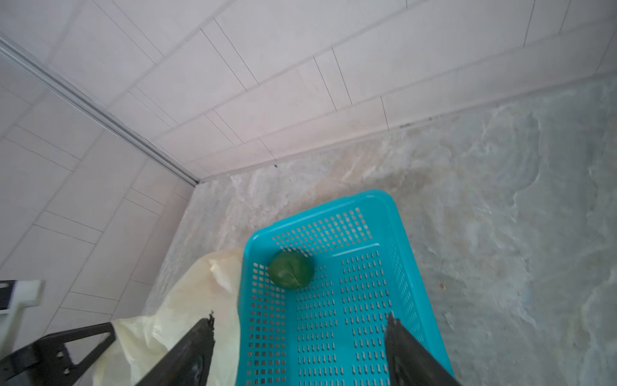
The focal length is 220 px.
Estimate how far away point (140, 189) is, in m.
0.704
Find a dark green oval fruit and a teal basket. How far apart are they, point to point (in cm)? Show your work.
Dark green oval fruit: pixel (290, 268), depth ≈ 37.0 cm
Teal basket: pixel (311, 339), depth ≈ 35.8 cm
Difference across the image ≈ 11.2 cm
Depth difference = 37.0 - 35.8 = 1.2 cm
Total distance = sqrt(difference across the image^2 + depth difference^2) = sqrt(11.2^2 + 1.2^2) = 11.3 cm
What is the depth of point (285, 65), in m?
0.418
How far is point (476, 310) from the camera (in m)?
0.277
